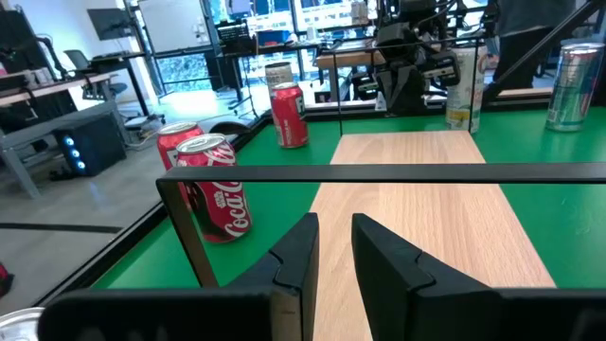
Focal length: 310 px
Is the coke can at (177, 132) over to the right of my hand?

No.

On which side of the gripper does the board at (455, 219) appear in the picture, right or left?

Right.

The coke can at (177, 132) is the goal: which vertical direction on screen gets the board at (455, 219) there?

Up.

